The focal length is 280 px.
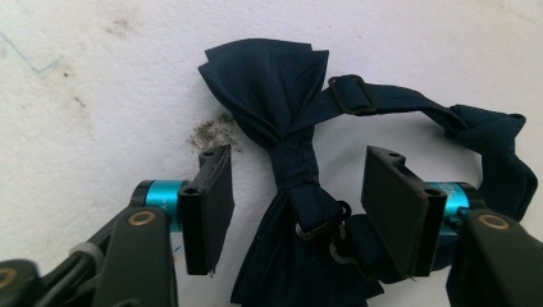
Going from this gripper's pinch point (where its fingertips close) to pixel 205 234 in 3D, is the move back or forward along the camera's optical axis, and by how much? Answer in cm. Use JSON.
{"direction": "back", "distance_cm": 4.3}

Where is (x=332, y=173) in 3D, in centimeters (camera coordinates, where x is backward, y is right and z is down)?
(-12.0, 2.6, 0.8)

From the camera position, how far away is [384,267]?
0.080m

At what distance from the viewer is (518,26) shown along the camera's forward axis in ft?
0.454

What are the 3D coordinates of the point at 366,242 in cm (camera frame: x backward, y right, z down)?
(-8.3, 2.9, 2.7)

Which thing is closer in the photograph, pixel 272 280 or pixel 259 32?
pixel 272 280

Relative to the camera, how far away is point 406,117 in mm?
126

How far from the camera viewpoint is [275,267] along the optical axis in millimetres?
105

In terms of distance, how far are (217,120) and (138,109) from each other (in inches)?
1.42

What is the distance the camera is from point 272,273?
0.105 metres

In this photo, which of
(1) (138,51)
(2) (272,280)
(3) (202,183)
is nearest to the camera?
(3) (202,183)

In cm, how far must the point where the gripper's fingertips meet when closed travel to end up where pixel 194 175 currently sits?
4.3

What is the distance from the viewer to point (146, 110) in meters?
0.125

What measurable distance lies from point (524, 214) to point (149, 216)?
0.447 feet

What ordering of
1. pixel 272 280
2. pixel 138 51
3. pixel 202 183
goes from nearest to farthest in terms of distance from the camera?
pixel 202 183
pixel 272 280
pixel 138 51

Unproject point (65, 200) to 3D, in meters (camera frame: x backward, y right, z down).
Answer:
(-0.116, -0.087, 0.020)

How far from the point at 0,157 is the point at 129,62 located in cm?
6.8

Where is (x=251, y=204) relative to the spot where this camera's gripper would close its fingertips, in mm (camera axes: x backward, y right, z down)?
(-3, -18, 14)

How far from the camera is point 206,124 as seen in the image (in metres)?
0.124

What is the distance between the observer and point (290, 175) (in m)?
0.103

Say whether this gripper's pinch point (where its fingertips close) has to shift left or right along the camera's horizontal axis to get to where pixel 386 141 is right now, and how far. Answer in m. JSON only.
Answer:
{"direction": "right", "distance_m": 0.041}

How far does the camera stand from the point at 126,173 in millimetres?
119

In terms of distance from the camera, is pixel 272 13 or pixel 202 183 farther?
pixel 272 13

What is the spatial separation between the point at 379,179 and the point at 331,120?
0.154 feet

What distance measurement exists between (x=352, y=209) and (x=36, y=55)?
0.162 metres

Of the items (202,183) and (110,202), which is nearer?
(202,183)
